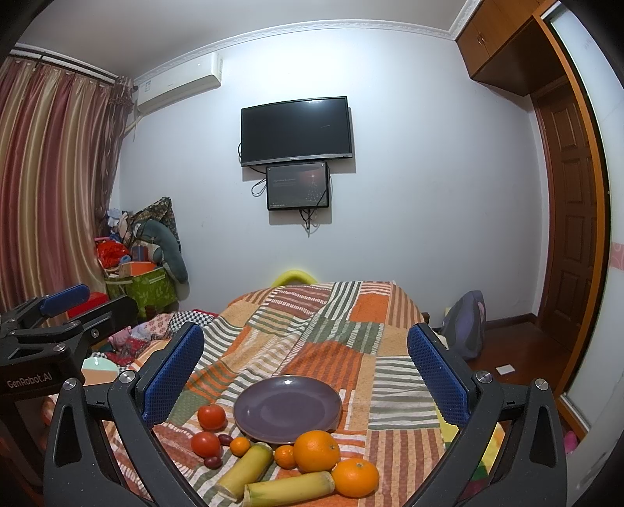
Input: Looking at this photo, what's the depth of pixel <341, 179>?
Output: 1.44 m
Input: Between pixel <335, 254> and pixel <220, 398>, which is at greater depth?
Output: pixel <335, 254>
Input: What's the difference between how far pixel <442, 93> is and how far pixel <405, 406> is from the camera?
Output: 0.86 m
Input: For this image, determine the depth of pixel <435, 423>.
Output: 0.29 m
